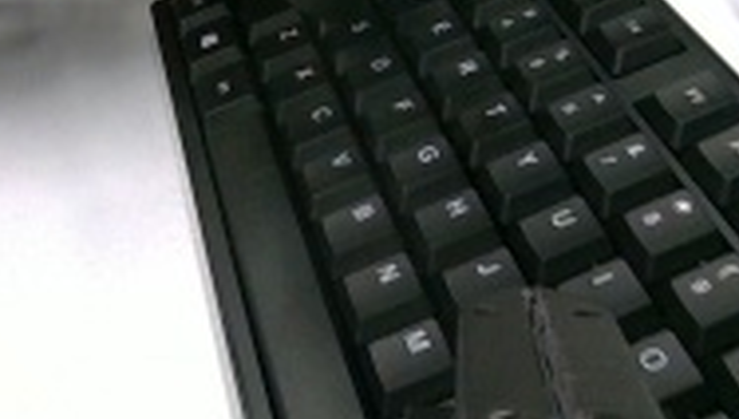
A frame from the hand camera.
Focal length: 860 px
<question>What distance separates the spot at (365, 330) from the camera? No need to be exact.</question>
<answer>about 17 cm</answer>
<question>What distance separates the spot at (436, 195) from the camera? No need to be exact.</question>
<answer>about 19 cm</answer>
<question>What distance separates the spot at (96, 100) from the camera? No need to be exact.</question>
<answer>about 28 cm</answer>
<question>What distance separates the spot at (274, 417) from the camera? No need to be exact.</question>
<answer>about 17 cm</answer>
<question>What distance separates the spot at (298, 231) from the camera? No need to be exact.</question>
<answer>about 20 cm</answer>
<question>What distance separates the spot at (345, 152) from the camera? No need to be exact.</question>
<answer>about 21 cm</answer>
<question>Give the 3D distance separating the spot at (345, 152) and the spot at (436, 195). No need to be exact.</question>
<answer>about 3 cm</answer>
